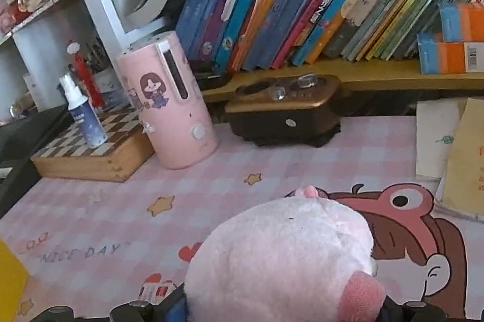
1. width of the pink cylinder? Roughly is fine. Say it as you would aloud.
eight centimetres
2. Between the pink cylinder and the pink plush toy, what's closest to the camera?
the pink plush toy
